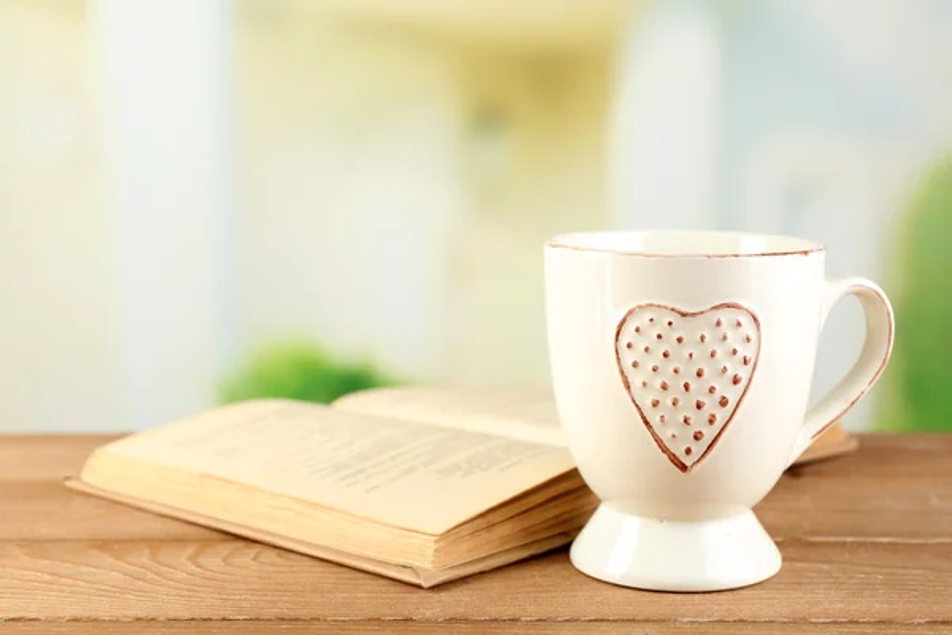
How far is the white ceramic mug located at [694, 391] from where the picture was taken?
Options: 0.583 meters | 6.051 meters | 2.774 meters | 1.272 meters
0.583 meters
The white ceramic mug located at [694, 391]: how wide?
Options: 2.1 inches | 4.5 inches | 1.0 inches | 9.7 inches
4.5 inches
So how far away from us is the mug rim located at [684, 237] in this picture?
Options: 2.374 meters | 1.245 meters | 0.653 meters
0.653 meters
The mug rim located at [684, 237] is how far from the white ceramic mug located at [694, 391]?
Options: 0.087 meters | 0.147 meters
0.087 meters
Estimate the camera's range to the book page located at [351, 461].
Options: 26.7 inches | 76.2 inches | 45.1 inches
26.7 inches
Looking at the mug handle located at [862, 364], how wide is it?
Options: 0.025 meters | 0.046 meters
0.025 meters
